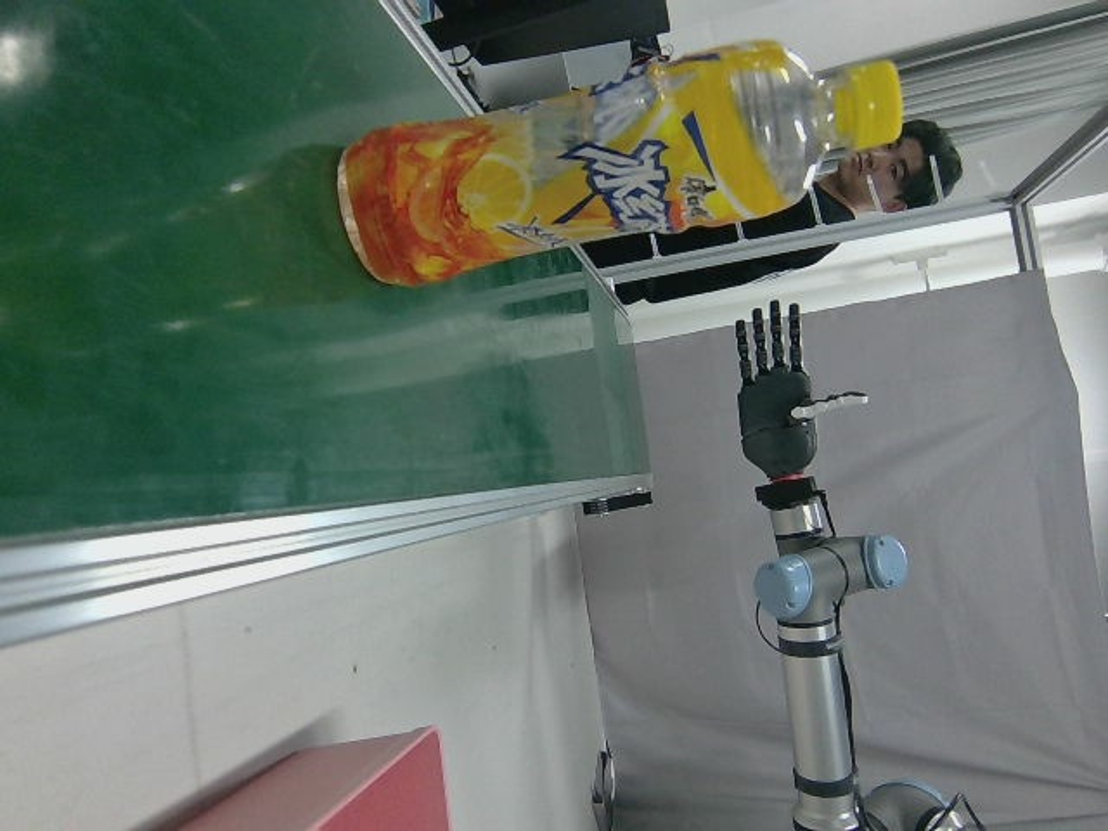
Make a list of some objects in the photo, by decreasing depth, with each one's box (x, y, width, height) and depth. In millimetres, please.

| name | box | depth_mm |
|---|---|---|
| gray curtain | [892, 3, 216, 142] | 2382 |
| gray curtain | [578, 274, 530, 557] | 1427 |
| red box | [184, 727, 266, 104] | 520 |
| yellow iced tea bottle | [338, 42, 564, 244] | 280 |

